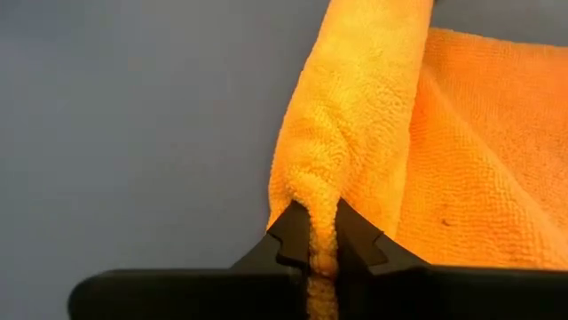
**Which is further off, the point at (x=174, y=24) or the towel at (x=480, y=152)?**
point at (x=174, y=24)

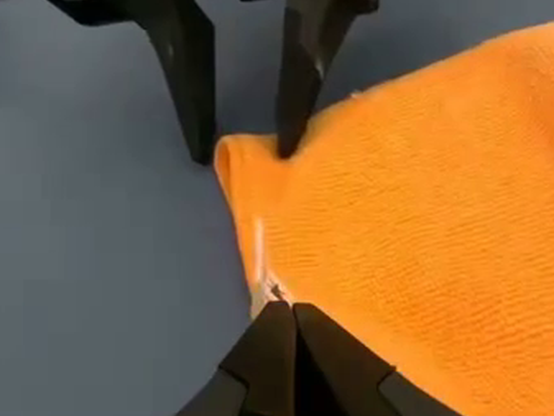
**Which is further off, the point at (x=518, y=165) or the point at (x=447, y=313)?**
point at (x=518, y=165)

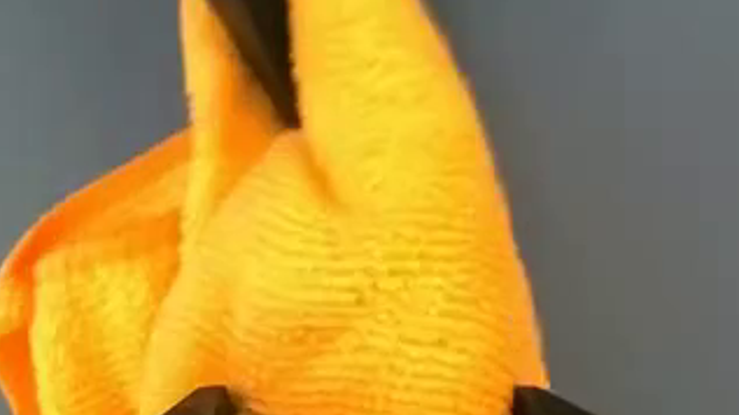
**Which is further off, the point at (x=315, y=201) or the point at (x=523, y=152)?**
point at (x=523, y=152)

